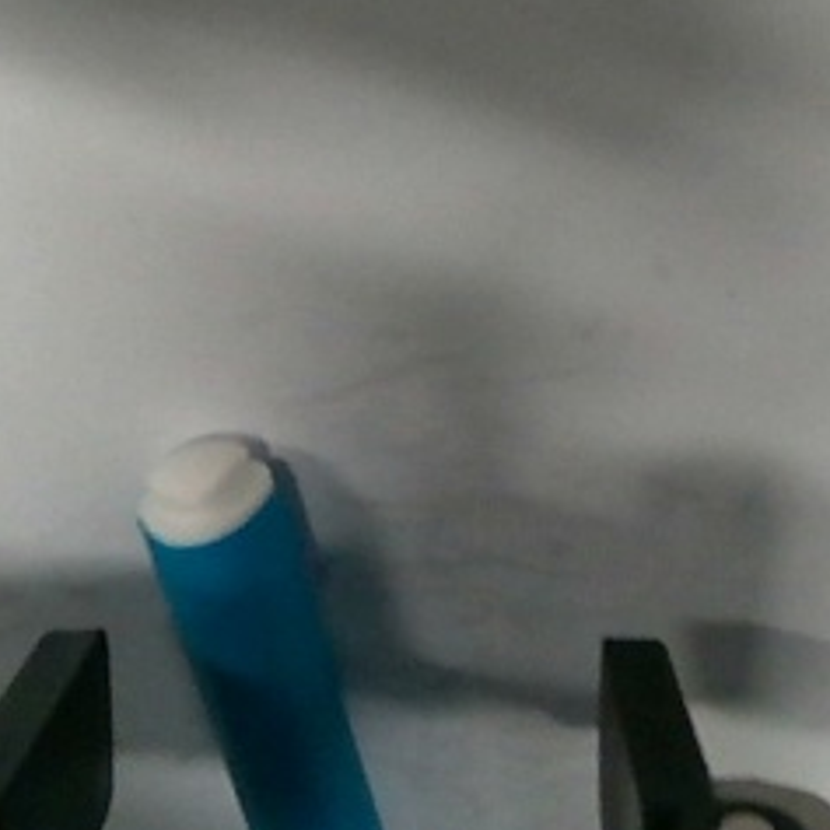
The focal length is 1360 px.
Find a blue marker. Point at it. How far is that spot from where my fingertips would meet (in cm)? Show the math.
Where the fingertips would meet: at (364, 709), depth: about 16.4 cm
Blue marker: at (222, 523), depth: about 14.9 cm
Forward = object depth - fingertip depth = 14.9 - 16.4 = -1.5 cm
Right of the fingertips: about -1.5 cm
Down from the fingertips: about -2.6 cm
Total distance = sqrt(forward^2 + right^2 + down^2) = sqrt((-1.5)^2 + (-1.5)^2 + (-2.6)^2) = 3.4 cm
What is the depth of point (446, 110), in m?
0.143
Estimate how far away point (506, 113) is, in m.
0.143
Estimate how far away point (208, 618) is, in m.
0.151
